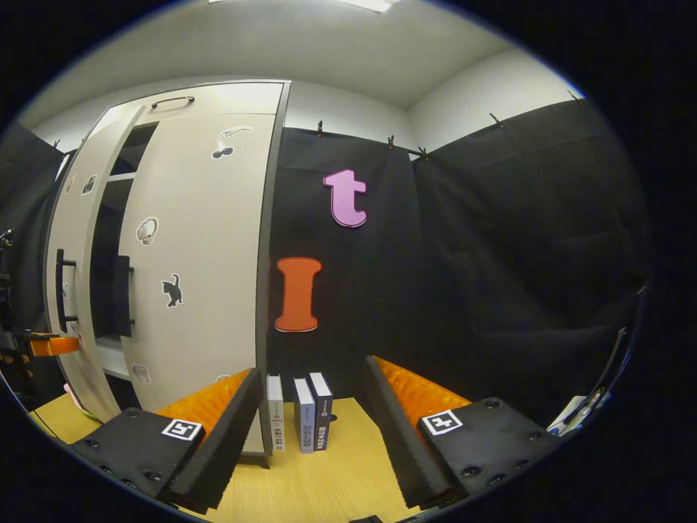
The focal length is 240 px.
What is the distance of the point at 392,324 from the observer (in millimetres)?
959

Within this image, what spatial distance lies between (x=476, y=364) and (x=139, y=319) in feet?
3.540

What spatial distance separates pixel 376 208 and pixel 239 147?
0.738 metres

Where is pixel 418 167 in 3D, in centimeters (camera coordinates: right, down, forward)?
(40.0, -57.0, 113.7)

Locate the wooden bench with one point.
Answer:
(312,479)

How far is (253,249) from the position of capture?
350mm

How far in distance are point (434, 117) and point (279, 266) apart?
1772 mm

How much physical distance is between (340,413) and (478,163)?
4.356ft

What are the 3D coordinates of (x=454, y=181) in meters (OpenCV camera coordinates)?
(0.520, -0.419, 0.968)

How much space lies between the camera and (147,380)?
0.247 meters

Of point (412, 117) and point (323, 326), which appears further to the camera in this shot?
point (412, 117)

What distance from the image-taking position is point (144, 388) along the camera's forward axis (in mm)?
241

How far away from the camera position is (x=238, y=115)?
14.16 inches

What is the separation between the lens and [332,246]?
922mm

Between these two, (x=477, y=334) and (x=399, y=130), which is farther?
(x=399, y=130)

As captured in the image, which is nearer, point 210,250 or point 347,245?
point 210,250

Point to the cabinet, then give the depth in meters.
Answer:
(218, 102), 0.347 meters

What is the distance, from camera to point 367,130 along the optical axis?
146.3cm

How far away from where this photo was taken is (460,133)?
1260 millimetres
